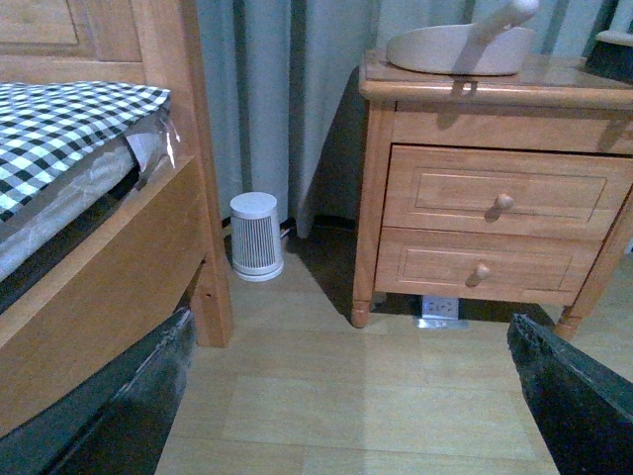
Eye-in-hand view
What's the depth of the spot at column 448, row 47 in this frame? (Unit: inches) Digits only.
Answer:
22.2
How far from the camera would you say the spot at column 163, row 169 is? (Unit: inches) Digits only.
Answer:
20.1
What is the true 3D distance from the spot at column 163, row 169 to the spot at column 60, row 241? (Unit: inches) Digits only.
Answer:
7.2
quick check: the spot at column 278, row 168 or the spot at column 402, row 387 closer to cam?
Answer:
spot at column 402, row 387
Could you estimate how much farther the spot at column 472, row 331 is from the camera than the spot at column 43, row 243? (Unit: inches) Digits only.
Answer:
20.2
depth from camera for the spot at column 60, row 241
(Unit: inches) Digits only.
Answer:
14.1
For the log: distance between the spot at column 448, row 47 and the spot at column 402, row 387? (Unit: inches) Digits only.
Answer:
22.5
